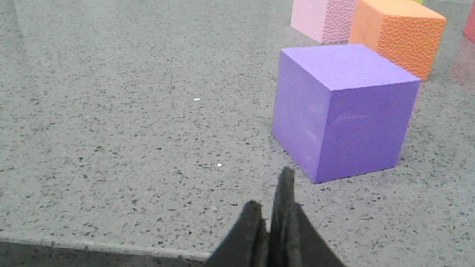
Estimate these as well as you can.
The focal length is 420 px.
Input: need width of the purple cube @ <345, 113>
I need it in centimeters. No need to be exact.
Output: My estimate is 8 cm.
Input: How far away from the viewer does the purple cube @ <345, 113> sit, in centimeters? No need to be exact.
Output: I'd say 22 cm.
